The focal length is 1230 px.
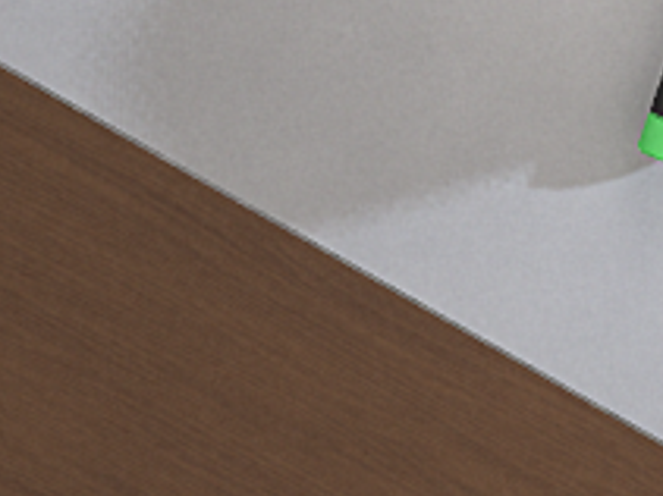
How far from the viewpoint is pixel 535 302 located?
362 millimetres

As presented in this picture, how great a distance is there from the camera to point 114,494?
126.3 cm

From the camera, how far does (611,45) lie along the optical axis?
33.9cm

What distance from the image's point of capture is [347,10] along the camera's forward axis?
0.339m
